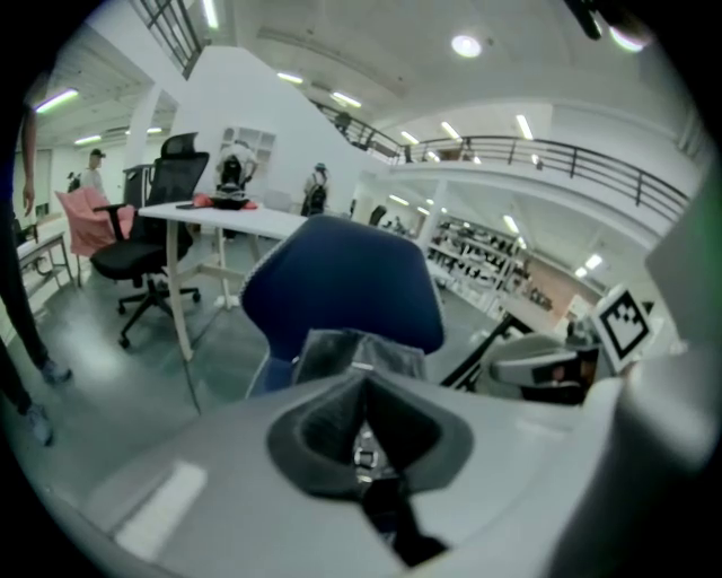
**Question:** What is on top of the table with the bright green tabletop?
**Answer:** The tabletop is white, not green; something red and black is on it.

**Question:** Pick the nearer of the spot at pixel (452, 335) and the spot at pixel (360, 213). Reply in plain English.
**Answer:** Looking at the spot at pixel (452, 335) and the spot at pixel (360, 213), the camera sits closer to the spot at pixel (360, 213).

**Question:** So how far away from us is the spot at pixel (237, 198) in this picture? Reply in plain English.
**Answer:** From the lens, the spot at pixel (237, 198) is about 1.9 feet away.

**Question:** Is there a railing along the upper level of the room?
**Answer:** Yes, a dark railing runs along the upper level.

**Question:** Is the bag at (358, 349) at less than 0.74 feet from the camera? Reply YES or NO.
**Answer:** NO

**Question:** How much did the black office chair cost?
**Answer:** The photo can't tell me what the chair cost.

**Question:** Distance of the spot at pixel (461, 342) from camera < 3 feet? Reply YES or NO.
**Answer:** NO

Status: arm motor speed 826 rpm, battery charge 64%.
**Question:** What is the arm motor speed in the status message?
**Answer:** 826 rpm

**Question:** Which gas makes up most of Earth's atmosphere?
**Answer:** Nitrogen

